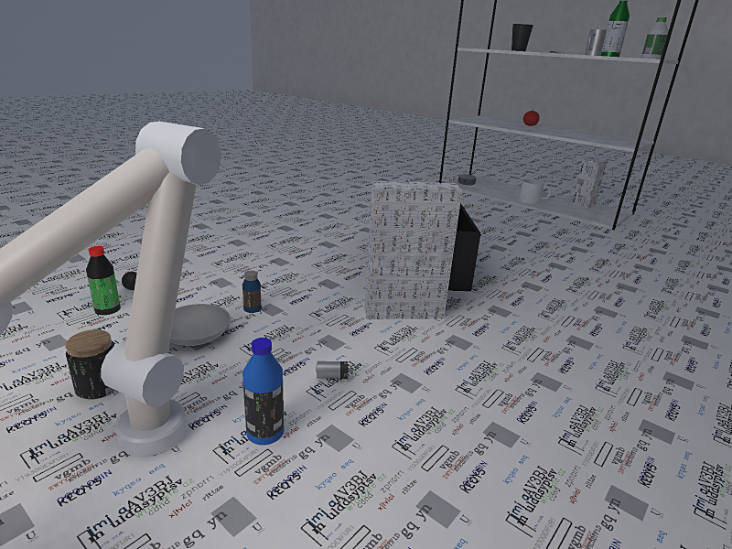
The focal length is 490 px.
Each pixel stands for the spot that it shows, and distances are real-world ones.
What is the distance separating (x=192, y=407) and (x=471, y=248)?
0.783 meters

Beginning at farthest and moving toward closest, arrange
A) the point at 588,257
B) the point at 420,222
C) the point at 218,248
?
the point at 588,257 → the point at 218,248 → the point at 420,222

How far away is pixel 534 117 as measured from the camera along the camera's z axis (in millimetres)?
2131

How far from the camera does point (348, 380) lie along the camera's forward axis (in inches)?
37.72

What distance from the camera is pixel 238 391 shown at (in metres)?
0.910

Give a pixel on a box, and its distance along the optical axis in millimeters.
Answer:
(410, 249), 1107 millimeters

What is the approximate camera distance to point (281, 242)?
1.590 metres

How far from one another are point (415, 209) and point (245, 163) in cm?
171.3

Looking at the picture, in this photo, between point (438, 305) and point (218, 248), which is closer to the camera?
point (438, 305)

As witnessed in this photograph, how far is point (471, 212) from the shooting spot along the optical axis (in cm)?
199.2

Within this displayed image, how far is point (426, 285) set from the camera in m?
1.152

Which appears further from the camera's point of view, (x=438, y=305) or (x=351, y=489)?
(x=438, y=305)

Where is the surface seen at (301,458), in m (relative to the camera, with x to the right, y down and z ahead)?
(-0.102, 0.291, 0.771)

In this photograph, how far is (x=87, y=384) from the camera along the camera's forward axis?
2.779ft

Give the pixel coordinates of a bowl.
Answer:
[199,324]

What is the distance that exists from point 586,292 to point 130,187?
119.3 centimetres

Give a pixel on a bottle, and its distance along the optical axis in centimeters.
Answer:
[252,292], 114.8 centimeters

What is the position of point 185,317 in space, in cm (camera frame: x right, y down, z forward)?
(-40.8, 9.8, 110.4)

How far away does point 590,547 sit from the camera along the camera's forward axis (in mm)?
660

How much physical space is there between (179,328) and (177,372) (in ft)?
1.146
